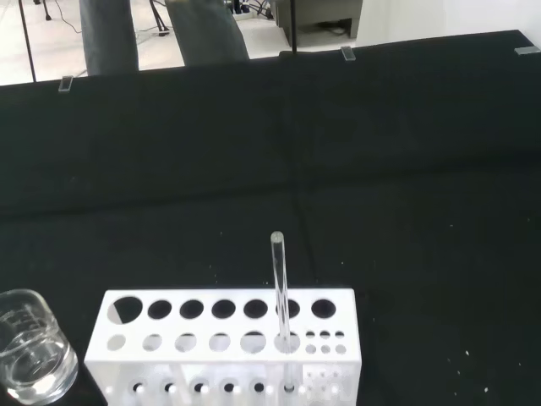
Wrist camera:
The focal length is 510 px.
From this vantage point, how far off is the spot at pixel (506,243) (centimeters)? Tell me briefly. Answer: 61.0 cm.
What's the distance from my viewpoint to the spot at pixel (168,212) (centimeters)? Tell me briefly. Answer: 66.6 cm.
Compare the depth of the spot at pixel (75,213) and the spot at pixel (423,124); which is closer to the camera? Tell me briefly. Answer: The spot at pixel (75,213), by the look of it.
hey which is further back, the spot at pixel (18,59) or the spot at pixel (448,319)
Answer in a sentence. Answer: My answer is the spot at pixel (18,59).
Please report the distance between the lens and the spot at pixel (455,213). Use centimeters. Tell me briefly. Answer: About 64.6 cm.
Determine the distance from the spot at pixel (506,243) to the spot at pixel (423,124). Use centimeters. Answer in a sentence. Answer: I'd say 23.8 cm.
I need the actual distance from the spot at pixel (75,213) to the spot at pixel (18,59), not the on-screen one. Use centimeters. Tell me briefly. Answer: Estimated: 204.7 cm.
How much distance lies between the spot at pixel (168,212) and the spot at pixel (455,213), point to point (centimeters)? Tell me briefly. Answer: Around 36.2 cm, point to point.
